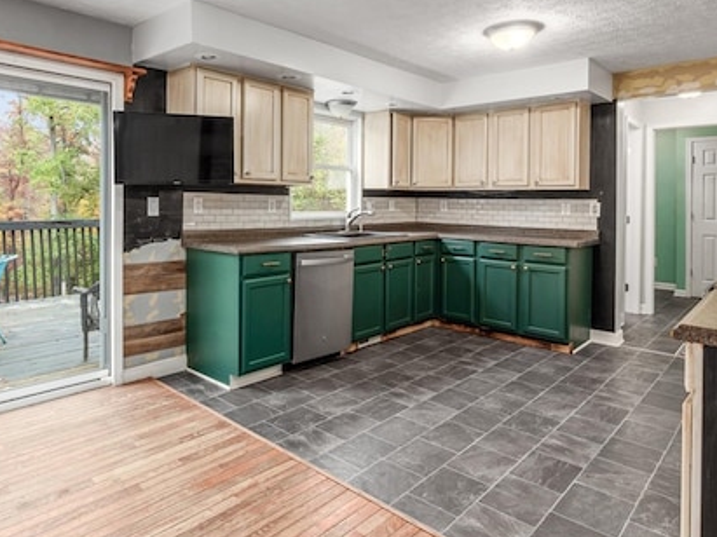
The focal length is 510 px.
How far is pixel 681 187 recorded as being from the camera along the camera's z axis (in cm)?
730

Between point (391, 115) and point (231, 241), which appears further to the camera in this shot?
point (391, 115)

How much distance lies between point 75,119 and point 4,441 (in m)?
2.06

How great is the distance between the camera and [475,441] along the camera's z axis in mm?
2896

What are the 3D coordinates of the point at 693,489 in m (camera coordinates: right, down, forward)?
(0.83, 0.55, 1.49)

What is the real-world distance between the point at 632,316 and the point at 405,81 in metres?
3.74

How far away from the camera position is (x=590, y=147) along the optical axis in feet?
16.0

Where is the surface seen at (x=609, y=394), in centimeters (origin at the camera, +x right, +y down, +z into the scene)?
(161, 81, 372)

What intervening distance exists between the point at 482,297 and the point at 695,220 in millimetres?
3955

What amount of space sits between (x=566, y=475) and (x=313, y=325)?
186cm

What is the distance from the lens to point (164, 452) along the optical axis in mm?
2536

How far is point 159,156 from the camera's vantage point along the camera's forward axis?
321 centimetres

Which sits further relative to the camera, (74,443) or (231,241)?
(231,241)

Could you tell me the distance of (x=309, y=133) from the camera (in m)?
4.13

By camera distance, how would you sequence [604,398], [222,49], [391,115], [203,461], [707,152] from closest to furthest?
[203,461] → [222,49] → [604,398] → [391,115] → [707,152]

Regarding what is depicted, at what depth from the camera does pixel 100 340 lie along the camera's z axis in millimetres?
3495

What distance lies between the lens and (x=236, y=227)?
4.05 meters

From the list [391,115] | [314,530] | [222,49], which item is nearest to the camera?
[314,530]

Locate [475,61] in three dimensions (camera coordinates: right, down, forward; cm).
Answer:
(95, -173, 430)

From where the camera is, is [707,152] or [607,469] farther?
[707,152]

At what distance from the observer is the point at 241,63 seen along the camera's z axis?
3.31 metres

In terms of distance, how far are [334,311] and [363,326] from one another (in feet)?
1.52

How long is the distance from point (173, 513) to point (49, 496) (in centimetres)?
58
